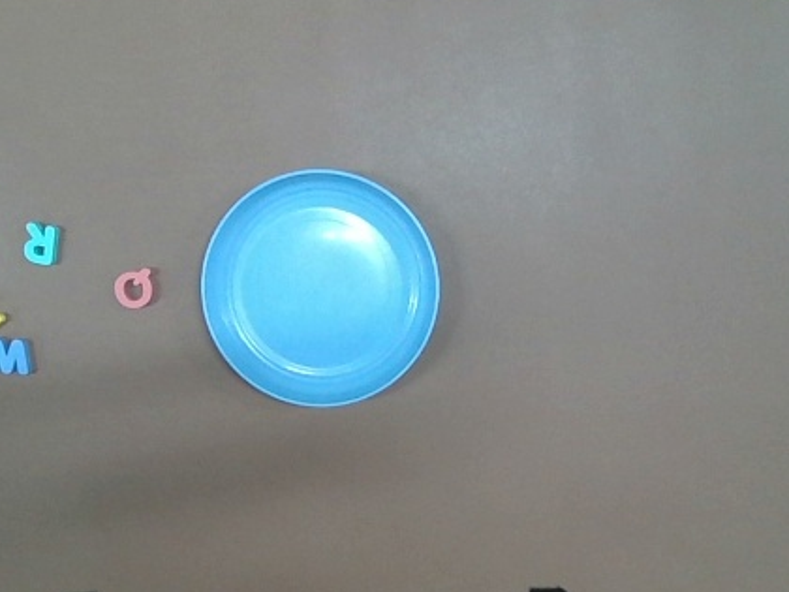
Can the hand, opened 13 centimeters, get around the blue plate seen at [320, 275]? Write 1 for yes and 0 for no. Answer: 0
